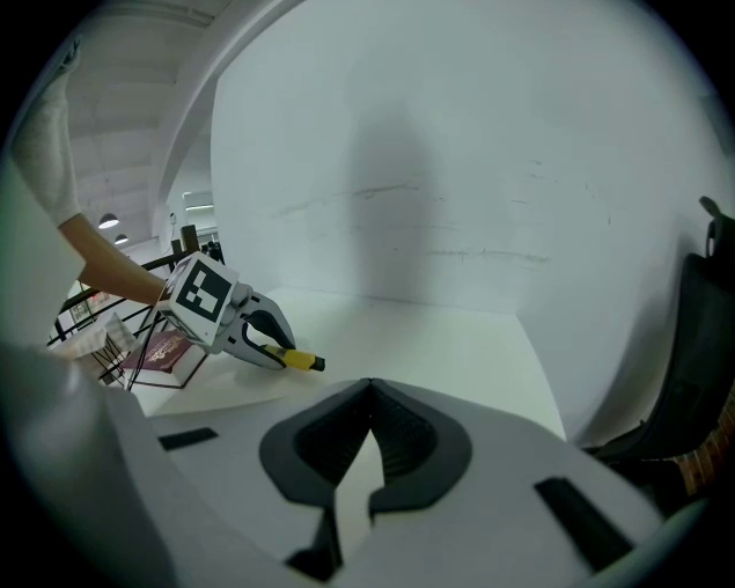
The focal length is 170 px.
the spot at pixel 221,316 vs the knife, which is further away
Return JSON. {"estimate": "knife"}
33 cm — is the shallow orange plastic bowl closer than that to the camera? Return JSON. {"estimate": null}
Tell me the distance between the camera and the spot at pixel 435,154. Measure in cm. Return JSON. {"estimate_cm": 30.5}
